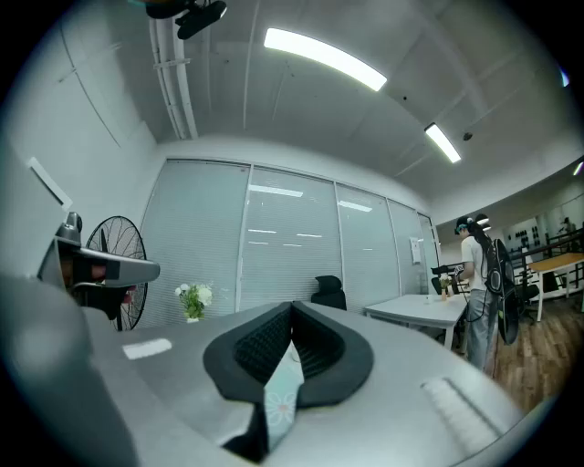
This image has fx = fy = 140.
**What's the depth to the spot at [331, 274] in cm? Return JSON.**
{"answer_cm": 145}

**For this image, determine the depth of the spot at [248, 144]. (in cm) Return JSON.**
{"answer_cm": 159}

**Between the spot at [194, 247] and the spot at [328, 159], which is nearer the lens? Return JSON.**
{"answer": "spot at [194, 247]"}

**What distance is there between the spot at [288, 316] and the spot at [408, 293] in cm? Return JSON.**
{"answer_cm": 271}

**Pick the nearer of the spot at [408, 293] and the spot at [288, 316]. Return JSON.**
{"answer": "spot at [288, 316]"}

